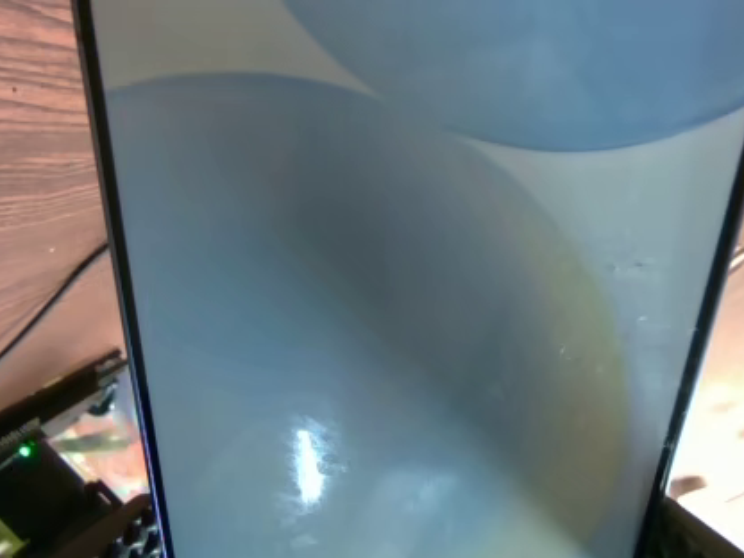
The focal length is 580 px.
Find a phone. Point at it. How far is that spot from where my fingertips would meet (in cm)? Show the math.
Where the fingertips would meet: pixel (380, 528), depth ≈ 9.5 cm
Phone: pixel (426, 181), depth ≈ 6.6 cm
Ahead = object depth - fingertip depth = 6.6 - 9.5 = -2.9 cm
Right of the fingertips ≈ 0.6 cm
Down from the fingertips ≈ -5.0 cm
Total distance = √(ahead² + right² + down²) = √((-2.9)² + 0.6² + (-5.0)²) = 5.8 cm
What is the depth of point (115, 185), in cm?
6.5
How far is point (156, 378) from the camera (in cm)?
7.4
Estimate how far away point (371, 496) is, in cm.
8.2
